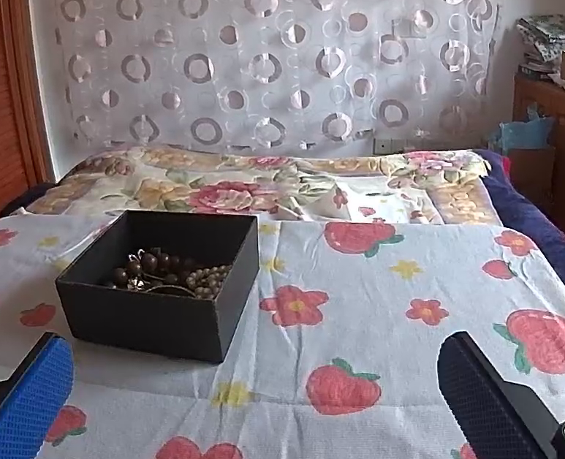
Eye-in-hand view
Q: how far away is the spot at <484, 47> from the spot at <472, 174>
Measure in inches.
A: They're about 41.8 in apart.
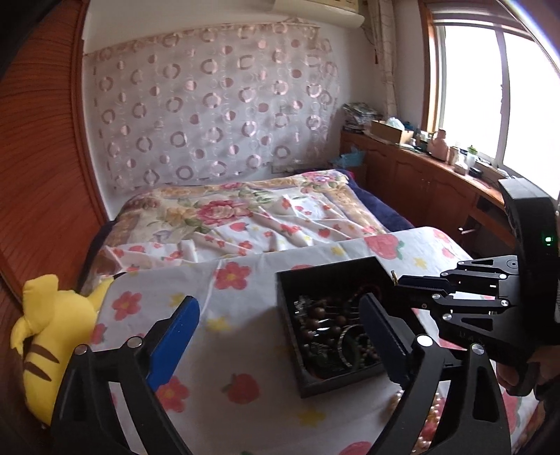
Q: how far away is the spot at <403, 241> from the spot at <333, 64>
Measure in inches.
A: They're about 81.5 in apart.
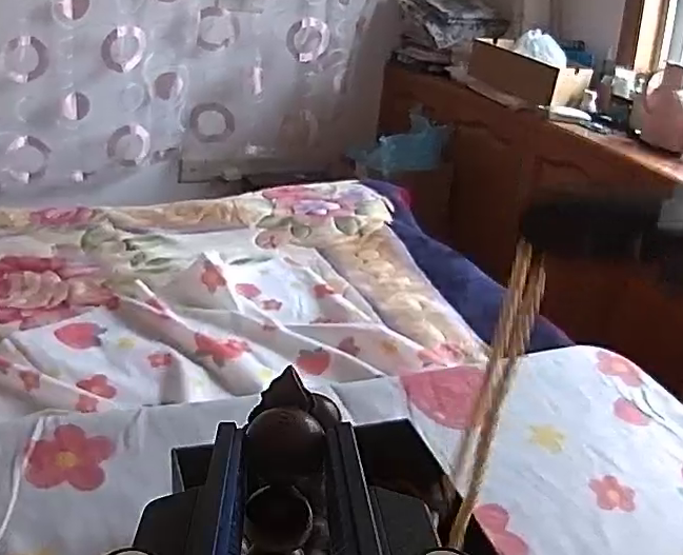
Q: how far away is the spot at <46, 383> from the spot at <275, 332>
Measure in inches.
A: They're about 14.0 in apart.
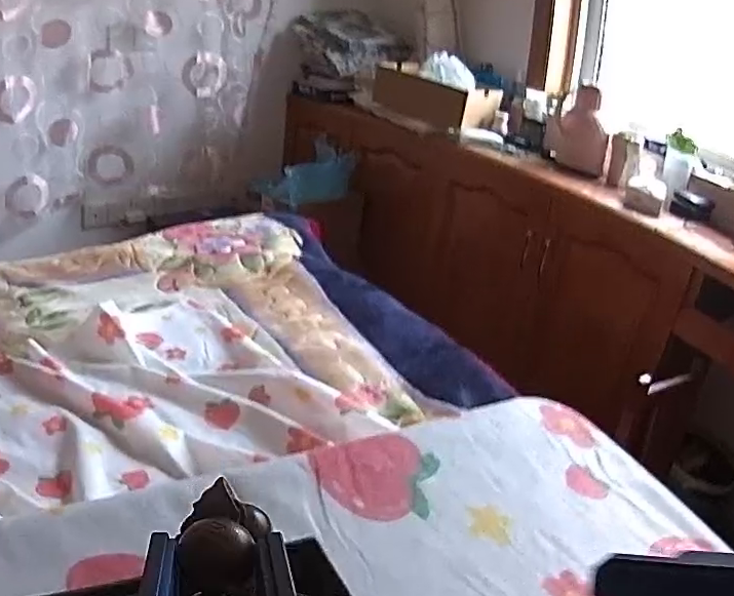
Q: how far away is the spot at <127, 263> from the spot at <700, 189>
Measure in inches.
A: They're about 56.6 in apart.
